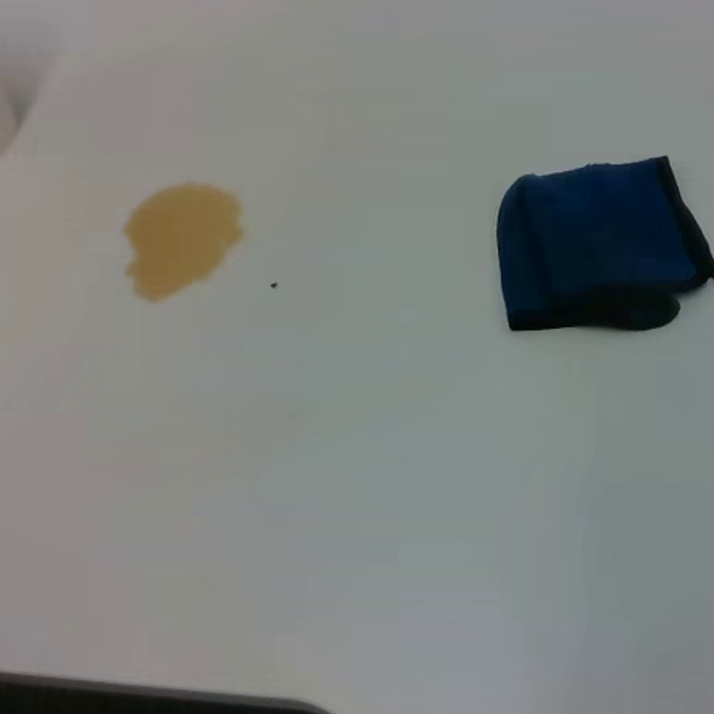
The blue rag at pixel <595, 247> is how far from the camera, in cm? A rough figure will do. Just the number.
60
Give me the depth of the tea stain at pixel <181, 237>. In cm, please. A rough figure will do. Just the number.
62
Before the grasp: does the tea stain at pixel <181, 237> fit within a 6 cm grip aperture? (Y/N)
N
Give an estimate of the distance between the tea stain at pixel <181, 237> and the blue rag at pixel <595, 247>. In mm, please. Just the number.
259
